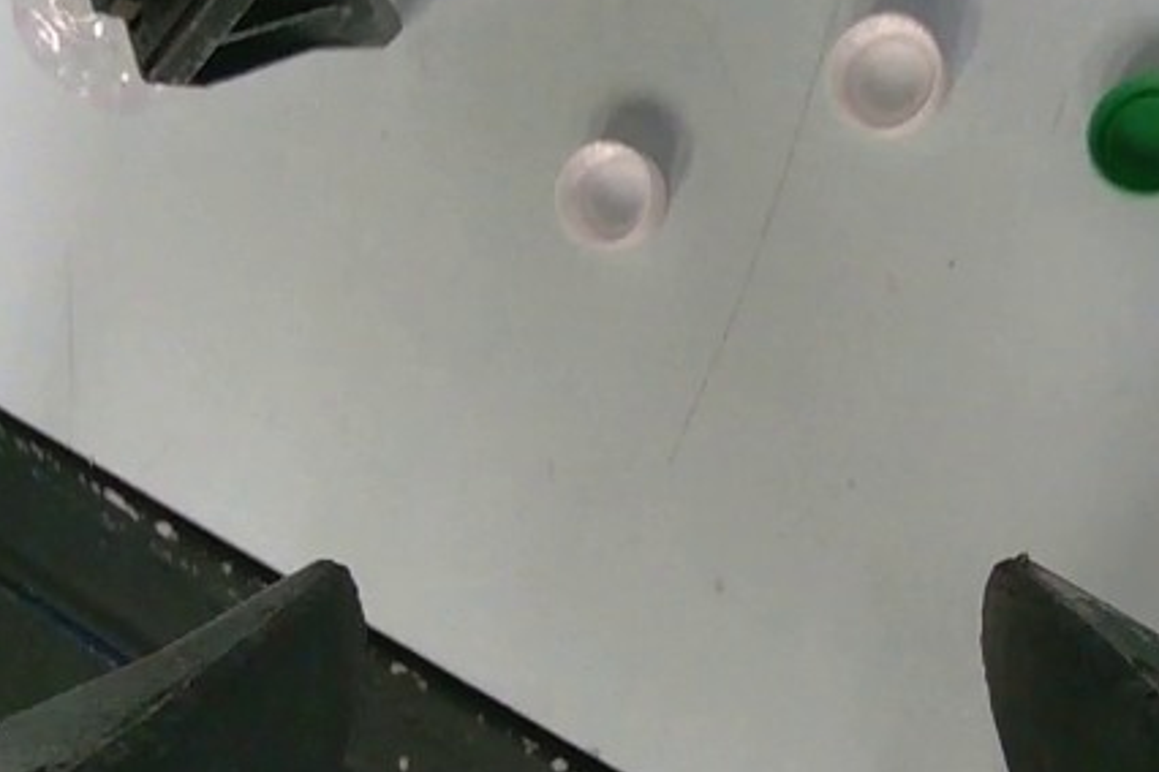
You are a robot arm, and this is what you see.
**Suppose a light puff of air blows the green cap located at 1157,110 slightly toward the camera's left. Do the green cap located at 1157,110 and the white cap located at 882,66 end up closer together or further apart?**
closer together

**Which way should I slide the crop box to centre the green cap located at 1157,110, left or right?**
right

